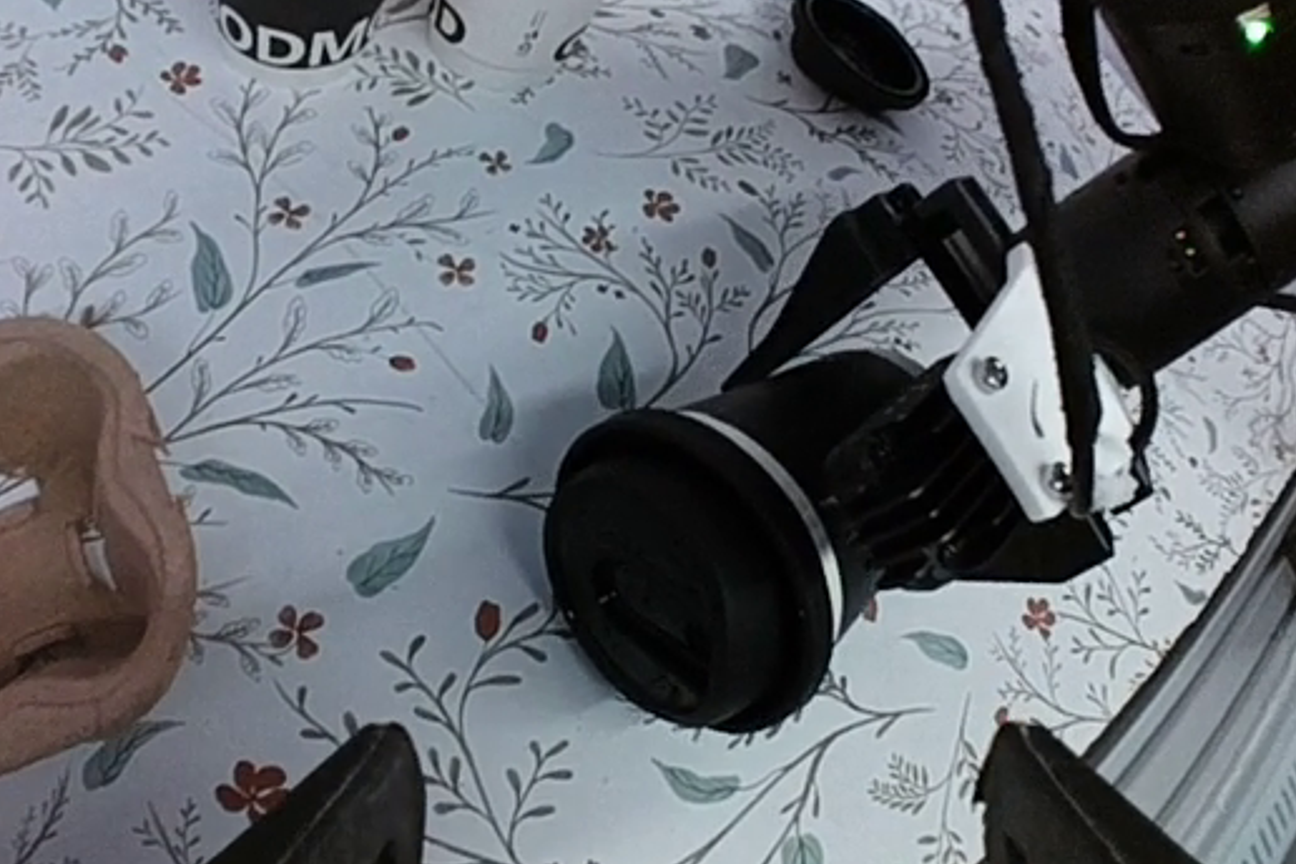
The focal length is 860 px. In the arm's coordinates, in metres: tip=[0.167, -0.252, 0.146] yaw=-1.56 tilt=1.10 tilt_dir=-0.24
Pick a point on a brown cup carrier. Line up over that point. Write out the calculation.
Brown cup carrier: at (46, 531)
Going straight down, the gripper lands at: (470, 807)
Offset right in the image ≈ -0.127 m
Offset up in the image ≈ 0.048 m
Image right, in the arm's axes = (cos(yaw), sin(yaw)) = (cos(-1.56), sin(-1.56)) = (0.011, -1.000)
Image up, in the arm's axes = (-sin(yaw), cos(yaw)) = (1.000, 0.011)
Move = offset right * image right + offset up * image up = -0.127 * (0.011, -1.000) + 0.048 * (1.000, 0.011) = (0.047, 0.128) m
Goal = tip + move = (0.167, -0.252) + (0.047, 0.128) = (0.214, -0.124) m
Distance to move = sqrt(0.047^2 + 0.128^2) = 0.136 m
Lined up to begin with (within 0.02 m)? 0.136 >= 0.02, so no
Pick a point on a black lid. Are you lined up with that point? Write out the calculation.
Black lid: at (850, 51)
Going straight down, the gripper lands at: (470, 807)
Offset right in the image ≈ 0.153 m
Offset up in the image ≈ 0.385 m
Image right, in the arm's axes = (cos(yaw), sin(yaw)) = (cos(-1.56), sin(-1.56)) = (0.011, -1.000)
Image up, in the arm's axes = (-sin(yaw), cos(yaw)) = (1.000, 0.011)
Move = offset right * image right + offset up * image up = 0.153 * (0.011, -1.000) + 0.385 * (1.000, 0.011) = (0.387, -0.149) m
Goal = tip + move = (0.167, -0.252) + (0.387, -0.149) = (0.554, -0.401) m
Distance to move = sqrt(0.387^2 + (-0.149)^2) = 0.415 m
Lined up (within 0.02 m)? 0.415 >= 0.02, so no
